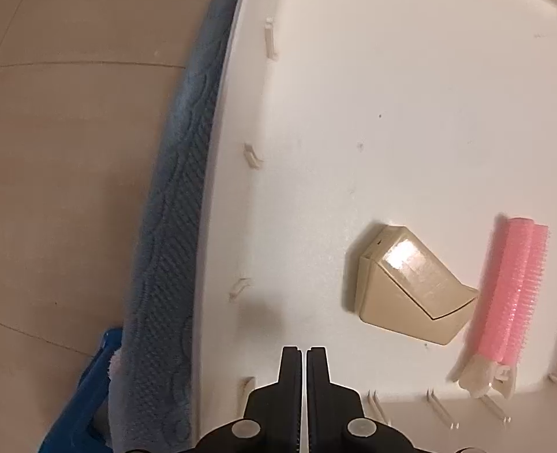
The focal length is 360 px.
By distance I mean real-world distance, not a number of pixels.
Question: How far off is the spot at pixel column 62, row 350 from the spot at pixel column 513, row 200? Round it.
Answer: 101cm

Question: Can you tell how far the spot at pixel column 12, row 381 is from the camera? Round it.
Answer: 78cm

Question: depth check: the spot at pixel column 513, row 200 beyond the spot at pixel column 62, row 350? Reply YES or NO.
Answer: NO

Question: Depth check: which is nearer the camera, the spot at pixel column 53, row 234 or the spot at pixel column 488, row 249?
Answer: the spot at pixel column 488, row 249

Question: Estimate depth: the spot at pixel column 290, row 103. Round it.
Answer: 17cm

